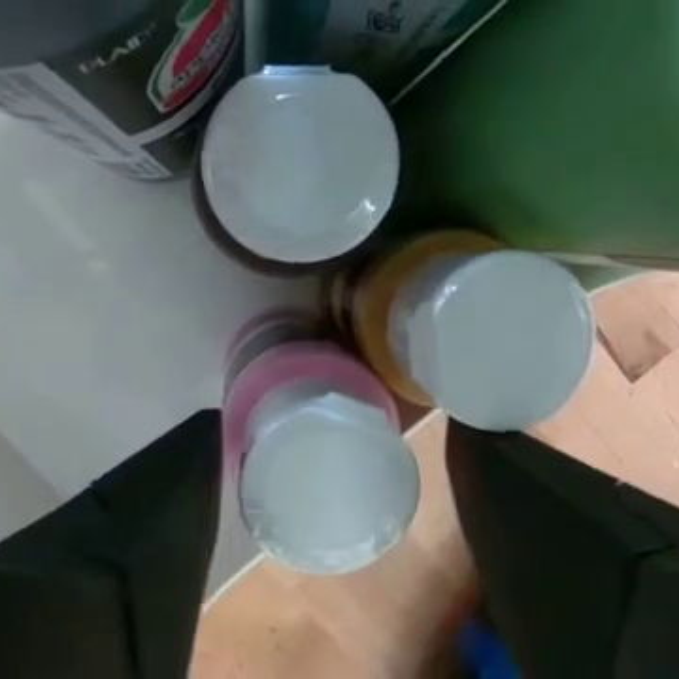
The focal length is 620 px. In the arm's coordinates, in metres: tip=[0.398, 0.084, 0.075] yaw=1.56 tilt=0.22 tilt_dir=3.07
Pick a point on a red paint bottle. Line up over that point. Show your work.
Red paint bottle: pixel (323, 470)
Going straight down, the gripper lands at: (351, 438)
Offset right in the picture ≈ -0.007 m
Offset up in the picture ≈ 0.003 m
Picture right, in the arm's axes = (cos(yaw), sin(yaw)) = (cos(1.56), sin(1.56)) = (0.011, 1.000)
Picture up, in the arm's axes = (-sin(yaw), cos(yaw)) = (-1.000, 0.011)
Move = offset right × picture right + offset up × picture up = -0.007 × (0.011, 1.000) + 0.003 × (-1.000, 0.011) = (-0.003, -0.007) m
New position = tip + move = (0.398, 0.084) + (-0.003, -0.007) = (0.395, 0.077) m
Distance to move = √((-0.003)² + (-0.007)²) = 0.008 m
Lined up before the move (within 0.02 m)? 0.008 < 0.02, so yes
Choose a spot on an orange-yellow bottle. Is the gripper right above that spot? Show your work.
Orange-yellow bottle: pixel (483, 340)
Going straight down, the gripper lands at: (351, 438)
Offset right in the picture ≈ 0.016 m
Offset up in the picture ≈ 0.020 m
Picture right, in the arm's axes = (cos(yaw), sin(yaw)) = (cos(1.56), sin(1.56)) = (0.011, 1.000)
Picture up, in the arm's axes = (-sin(yaw), cos(yaw)) = (-1.000, 0.011)
Move = offset right × picture right + offset up × picture up = 0.016 × (0.011, 1.000) + 0.020 × (-1.000, 0.011) = (-0.020, 0.016) m
New position = tip + move = (0.398, 0.084) + (-0.020, 0.016) = (0.378, 0.100) m
Distance to move = √((-0.020)² + 0.016²) = 0.026 m
Lined up (within 0.02 m)? 0.026 ≥ 0.02, so no
